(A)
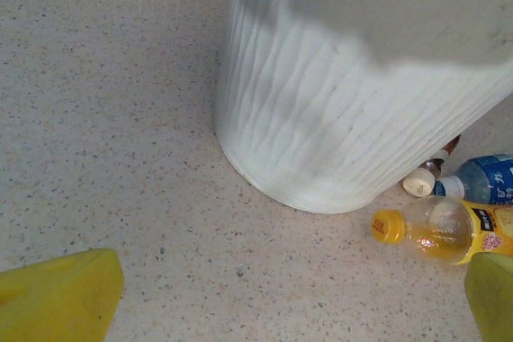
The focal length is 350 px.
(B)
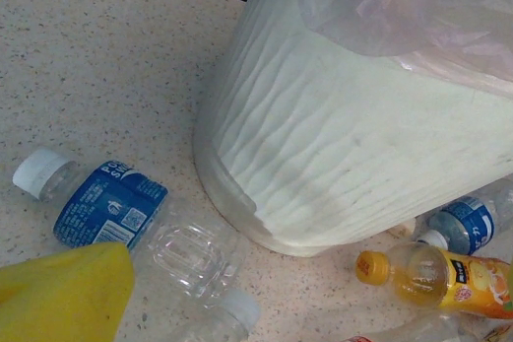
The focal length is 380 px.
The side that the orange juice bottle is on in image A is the right.
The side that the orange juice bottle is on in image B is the right.
